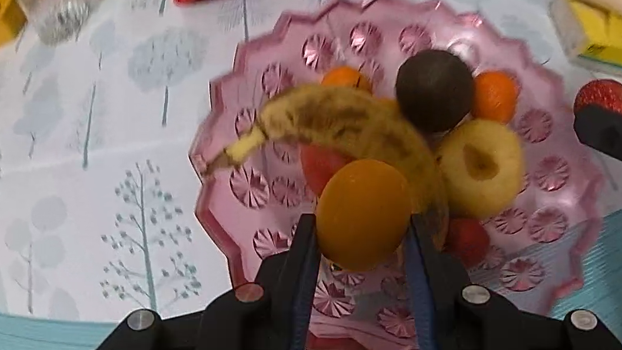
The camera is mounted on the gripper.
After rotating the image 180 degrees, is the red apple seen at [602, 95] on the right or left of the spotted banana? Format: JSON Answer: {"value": "left"}
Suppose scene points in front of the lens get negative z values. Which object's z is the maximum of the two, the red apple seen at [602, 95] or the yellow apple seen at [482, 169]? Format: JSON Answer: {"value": "the red apple"}
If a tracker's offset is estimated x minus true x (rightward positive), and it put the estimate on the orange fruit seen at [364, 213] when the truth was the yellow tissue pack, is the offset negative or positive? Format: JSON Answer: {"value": "negative"}
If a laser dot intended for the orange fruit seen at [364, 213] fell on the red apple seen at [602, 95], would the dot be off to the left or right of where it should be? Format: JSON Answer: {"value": "right"}
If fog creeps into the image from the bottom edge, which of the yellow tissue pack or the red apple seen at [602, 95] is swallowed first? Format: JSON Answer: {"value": "the red apple"}
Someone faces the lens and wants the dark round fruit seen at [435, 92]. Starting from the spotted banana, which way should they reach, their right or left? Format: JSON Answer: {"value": "left"}
